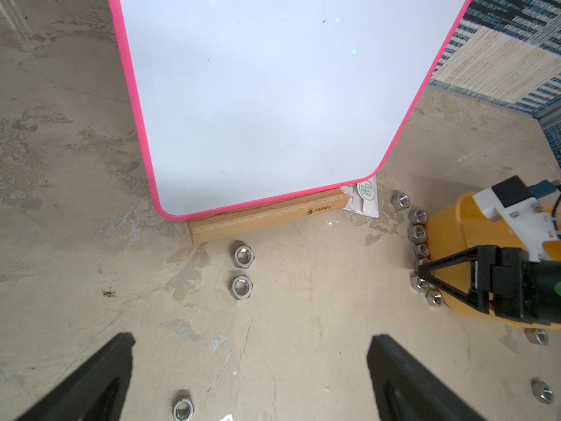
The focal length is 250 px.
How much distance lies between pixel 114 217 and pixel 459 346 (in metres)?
0.465

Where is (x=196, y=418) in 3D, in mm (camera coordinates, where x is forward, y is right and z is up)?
(230, -81, -185)

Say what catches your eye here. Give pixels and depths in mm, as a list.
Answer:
- wooden stand [268,220]: 264 mm

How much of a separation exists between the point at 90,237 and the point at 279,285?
0.216m

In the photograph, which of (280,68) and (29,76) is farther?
(29,76)

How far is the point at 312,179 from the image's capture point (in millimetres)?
281

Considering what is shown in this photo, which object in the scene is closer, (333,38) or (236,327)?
(333,38)

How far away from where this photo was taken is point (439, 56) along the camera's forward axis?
246 mm

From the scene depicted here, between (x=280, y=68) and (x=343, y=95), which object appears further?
(x=343, y=95)

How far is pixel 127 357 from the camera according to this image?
0.286 feet

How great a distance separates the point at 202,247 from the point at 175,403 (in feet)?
0.468

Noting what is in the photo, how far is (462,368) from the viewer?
0.348 m

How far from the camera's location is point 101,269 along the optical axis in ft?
0.791

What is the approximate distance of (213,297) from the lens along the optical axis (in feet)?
0.885

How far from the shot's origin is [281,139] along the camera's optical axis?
0.742ft

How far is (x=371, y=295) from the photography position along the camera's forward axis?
33.7 cm

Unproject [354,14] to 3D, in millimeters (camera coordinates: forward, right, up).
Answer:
(184, 53, 133)

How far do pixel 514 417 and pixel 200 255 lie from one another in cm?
44.4
